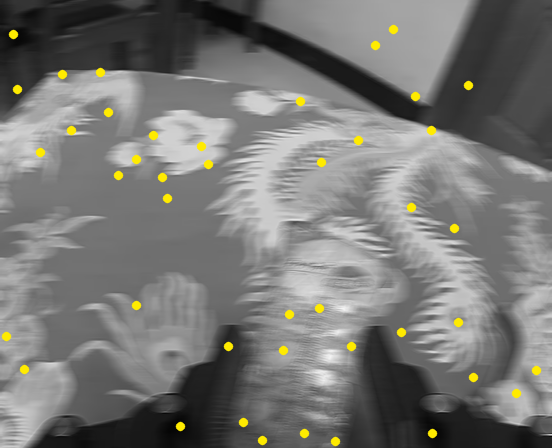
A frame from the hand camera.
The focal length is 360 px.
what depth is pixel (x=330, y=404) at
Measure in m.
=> Depth: 0.105m.
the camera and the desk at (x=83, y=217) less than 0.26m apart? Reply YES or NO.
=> YES.
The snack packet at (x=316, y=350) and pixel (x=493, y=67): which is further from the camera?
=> The more distant is pixel (x=493, y=67).
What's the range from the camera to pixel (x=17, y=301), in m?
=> Approximately 0.142m.
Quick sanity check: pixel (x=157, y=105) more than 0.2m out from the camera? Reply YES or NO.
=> YES.
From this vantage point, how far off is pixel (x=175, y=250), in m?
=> The camera is 0.179m from pixel (x=175, y=250).
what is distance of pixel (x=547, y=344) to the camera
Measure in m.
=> Roughly 0.171m from the viewpoint.
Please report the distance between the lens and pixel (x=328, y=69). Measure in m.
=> Depth: 1.559m.
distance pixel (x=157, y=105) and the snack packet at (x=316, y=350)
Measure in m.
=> They're about 0.230m apart.
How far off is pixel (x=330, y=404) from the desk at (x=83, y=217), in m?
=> I'd say 0.161m.
